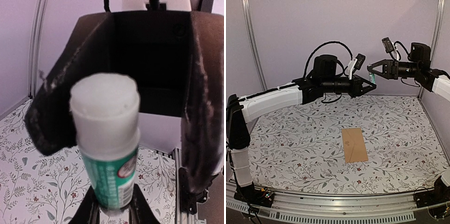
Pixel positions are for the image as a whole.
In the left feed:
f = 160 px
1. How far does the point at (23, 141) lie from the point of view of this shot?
approx. 481 mm
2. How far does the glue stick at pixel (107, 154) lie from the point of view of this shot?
approx. 40 mm
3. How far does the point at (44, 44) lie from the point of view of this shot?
approx. 584 mm
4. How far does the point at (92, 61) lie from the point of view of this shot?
approx. 64 mm
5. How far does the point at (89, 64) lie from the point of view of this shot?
approx. 61 mm
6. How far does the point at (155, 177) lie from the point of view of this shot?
approx. 525 mm
